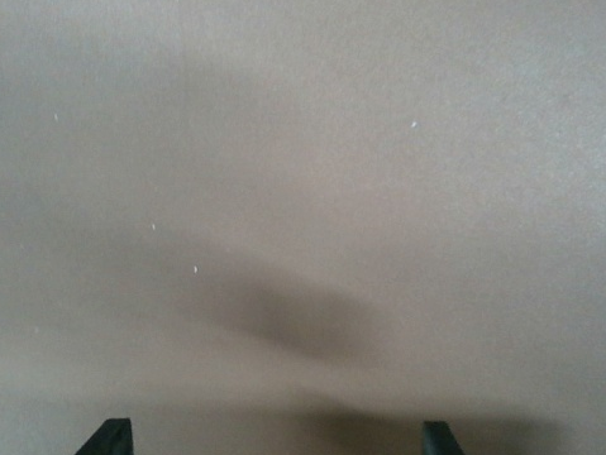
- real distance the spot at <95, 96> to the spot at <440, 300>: 16.7 centimeters.
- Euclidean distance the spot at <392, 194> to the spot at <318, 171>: 3.2 centimeters.
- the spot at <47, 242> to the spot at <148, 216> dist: 4.9 centimeters.
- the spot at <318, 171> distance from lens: 20.2 centimeters.
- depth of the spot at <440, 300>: 20.9 centimeters.
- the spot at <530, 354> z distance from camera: 21.1 centimeters.
